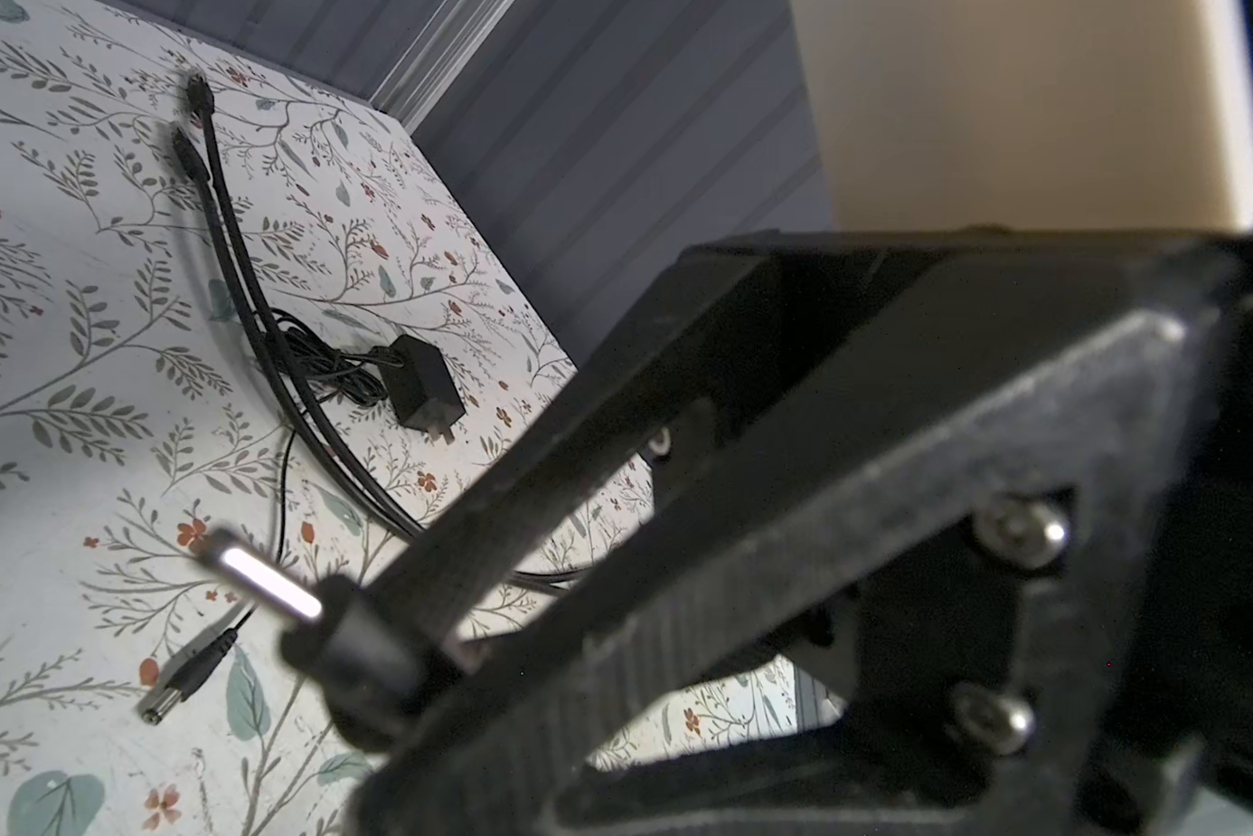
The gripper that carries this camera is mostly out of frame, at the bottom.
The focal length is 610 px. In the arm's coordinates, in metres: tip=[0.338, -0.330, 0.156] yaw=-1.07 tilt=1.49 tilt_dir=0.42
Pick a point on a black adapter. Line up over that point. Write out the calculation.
Black adapter: pixel (417, 380)
Where the gripper would land: (560, 806)
Offset right in the image ≈ -0.011 m
Offset up in the image ≈ 0.271 m
Image right, in the arm's axes = (cos(yaw), sin(yaw)) = (cos(-1.07), sin(-1.07)) = (0.480, -0.877)
Image up, in the arm's axes = (-sin(yaw), cos(yaw)) = (0.877, 0.480)
Move = offset right * image right + offset up * image up = -0.011 * (0.480, -0.877) + 0.271 * (0.877, 0.480) = (0.232, 0.140) m
Target = tip + move = (0.338, -0.330) + (0.232, 0.140) = (0.570, -0.190) m
Distance to move = sqrt(0.232^2 + 0.140^2) = 0.271 m
Lined up before the move (within 0.02 m)? 0.271 >= 0.02, so no
